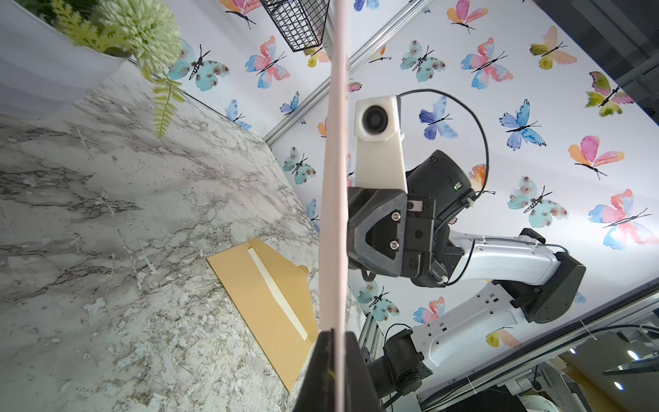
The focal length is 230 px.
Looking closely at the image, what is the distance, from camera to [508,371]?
65.5cm

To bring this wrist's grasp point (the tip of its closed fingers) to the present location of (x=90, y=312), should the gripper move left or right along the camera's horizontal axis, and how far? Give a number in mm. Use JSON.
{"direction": "left", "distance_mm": 211}

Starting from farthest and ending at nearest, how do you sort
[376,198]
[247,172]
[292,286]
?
[247,172]
[292,286]
[376,198]

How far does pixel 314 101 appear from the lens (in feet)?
2.816

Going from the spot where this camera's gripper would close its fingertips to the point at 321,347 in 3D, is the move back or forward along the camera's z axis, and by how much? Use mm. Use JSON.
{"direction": "back", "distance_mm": 18}

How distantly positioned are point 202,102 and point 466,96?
30.78 inches

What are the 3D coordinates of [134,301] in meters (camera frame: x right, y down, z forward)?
(-0.201, 0.086, 0.233)

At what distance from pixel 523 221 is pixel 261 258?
28.72 inches

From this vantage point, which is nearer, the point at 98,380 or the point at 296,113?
the point at 98,380

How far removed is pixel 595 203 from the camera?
0.616 m

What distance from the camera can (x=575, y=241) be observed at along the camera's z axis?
631mm

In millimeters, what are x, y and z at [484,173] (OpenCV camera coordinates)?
(463, -106, 703)

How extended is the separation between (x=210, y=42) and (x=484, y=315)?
774mm

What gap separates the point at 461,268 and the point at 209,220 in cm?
38.5

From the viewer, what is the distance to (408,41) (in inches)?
30.31

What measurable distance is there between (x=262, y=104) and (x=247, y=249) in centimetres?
52.7

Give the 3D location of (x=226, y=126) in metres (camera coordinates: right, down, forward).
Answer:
(-0.296, -0.218, 0.643)

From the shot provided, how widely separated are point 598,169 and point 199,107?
3.434 ft

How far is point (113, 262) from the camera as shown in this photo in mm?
235

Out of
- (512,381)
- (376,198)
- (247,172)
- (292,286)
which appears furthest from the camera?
(512,381)

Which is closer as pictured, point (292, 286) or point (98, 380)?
point (98, 380)

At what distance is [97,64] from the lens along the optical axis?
224 millimetres

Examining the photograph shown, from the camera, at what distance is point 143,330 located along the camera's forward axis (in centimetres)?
22.7

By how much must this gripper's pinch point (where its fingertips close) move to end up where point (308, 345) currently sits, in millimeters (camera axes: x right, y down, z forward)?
(-44, 185, 333)

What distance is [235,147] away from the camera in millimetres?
627

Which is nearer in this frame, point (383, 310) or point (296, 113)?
point (383, 310)

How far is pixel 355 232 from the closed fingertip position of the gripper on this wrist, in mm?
56
